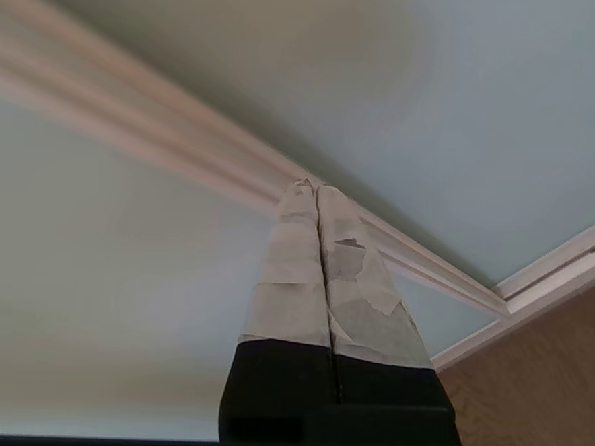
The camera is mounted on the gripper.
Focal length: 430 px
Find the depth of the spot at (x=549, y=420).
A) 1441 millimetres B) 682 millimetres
B)

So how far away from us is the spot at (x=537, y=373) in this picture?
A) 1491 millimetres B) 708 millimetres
B)

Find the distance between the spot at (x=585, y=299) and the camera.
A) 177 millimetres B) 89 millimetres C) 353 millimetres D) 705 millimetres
D)

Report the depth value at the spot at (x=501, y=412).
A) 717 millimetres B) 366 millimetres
A)

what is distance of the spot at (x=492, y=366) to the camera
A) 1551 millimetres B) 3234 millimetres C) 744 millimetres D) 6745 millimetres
C)

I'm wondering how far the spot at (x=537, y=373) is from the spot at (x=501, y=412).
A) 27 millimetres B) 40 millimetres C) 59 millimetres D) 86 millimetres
D)

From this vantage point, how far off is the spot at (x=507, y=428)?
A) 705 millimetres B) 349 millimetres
A)

